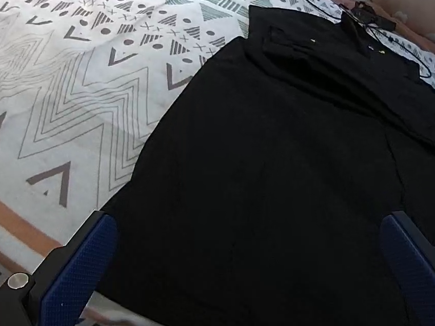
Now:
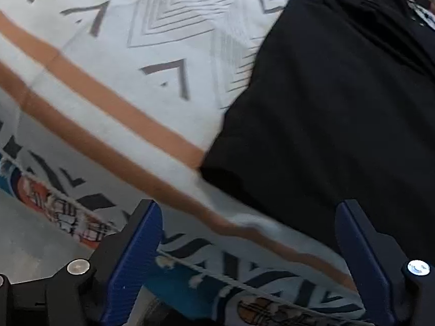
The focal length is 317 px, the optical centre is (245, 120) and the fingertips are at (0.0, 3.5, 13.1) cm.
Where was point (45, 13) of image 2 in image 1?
out of view
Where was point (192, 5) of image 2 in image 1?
[84, 101]
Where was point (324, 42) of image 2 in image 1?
[231, 112]
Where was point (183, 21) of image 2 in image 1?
[73, 120]
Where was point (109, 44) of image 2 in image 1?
[2, 158]
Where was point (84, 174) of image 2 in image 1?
out of view
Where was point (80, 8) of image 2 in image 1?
out of view
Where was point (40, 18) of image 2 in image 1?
out of view
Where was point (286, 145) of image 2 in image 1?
[152, 247]
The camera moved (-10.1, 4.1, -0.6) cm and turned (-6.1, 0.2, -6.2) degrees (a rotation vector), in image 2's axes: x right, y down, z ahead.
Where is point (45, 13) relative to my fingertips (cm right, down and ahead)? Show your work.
Match in image 1: out of view, so can't triangulate
Estimated depth ≈ 19.3 cm
Right of the camera ≈ -15.0 cm
Down from the camera ≈ -8.0 cm
From the fingertips = (right, down, depth) - fingertips = (-15.0, -8.0, 19.3) - (0.0, 3.5, 13.1) = (-15.0, -11.5, 6.2) cm
Between the fingers? no
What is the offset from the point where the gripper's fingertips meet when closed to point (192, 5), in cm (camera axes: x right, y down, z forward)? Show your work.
Match in image 1: (84, 101)
Lens distortion: too large to triangulate
Estimated depth ≈ 27.4 cm
Right of the camera ≈ -4.9 cm
Down from the camera ≈ -10.5 cm
From the fingertips = (right, down, depth) - fingertips = (-4.9, -10.5, 27.4) - (0.0, 3.5, 13.1) = (-4.9, -14.0, 14.3) cm
Between the fingers? no
